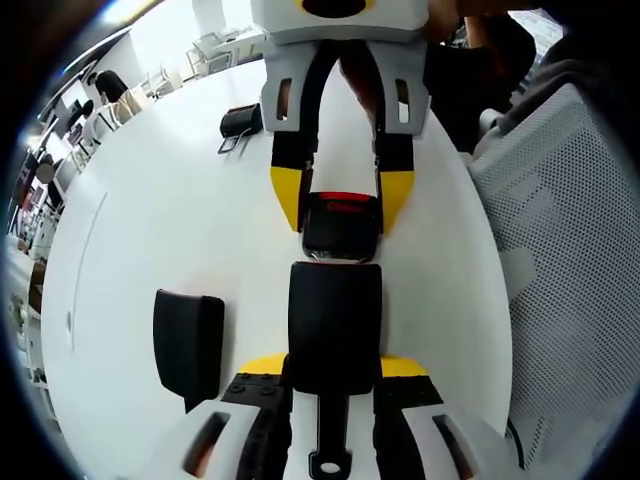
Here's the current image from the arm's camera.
how far away is the surface at 418,382 from the surface at 252,302
About 11.0 centimetres, straight-line.

quick check: the surface at 343,79 or the surface at 252,302 closer to cam?
That's the surface at 252,302.

How far is the surface at 263,230 to the surface at 343,79?
Around 28.7 centimetres, point to point.

Depth order question: does the surface at 263,230 come after the surface at 248,369 going away from the camera? Reply YES or NO.
YES

What's the camera depth reading for the surface at 418,382?
The surface at 418,382 sits about 7.1 centimetres away.

